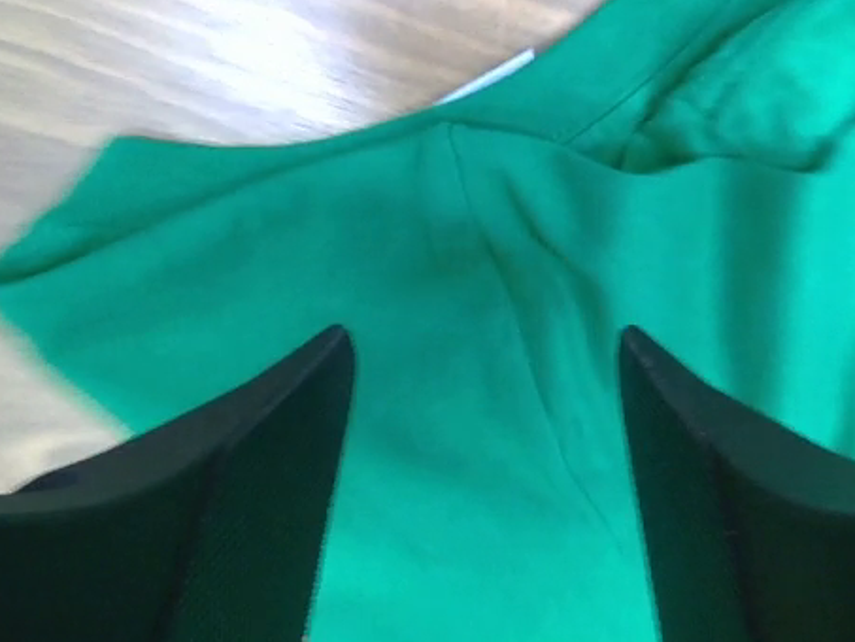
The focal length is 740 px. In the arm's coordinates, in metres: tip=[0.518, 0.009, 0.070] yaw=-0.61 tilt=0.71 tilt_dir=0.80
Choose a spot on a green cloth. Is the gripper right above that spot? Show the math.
Green cloth: at (769, 165)
Spot straight below the gripper: (466, 295)
Offset right in the image ≈ 0.080 m
Offset up in the image ≈ 0.033 m
Image right, in the arm's axes = (cos(yaw), sin(yaw)) = (cos(-0.61), sin(-0.61)) = (0.820, -0.573)
Image up, in the arm's axes = (-sin(yaw), cos(yaw)) = (0.573, 0.820)
Move = offset right * image right + offset up * image up = 0.080 * (0.820, -0.573) + 0.033 * (0.573, 0.820) = (0.085, -0.019) m
New position = tip + move = (0.518, 0.009) + (0.085, -0.019) = (0.603, -0.010) m
Distance to move = sqrt(0.085^2 + (-0.019)^2) = 0.087 m
Lined up (within 0.02 m)? 0.087 >= 0.02, so no
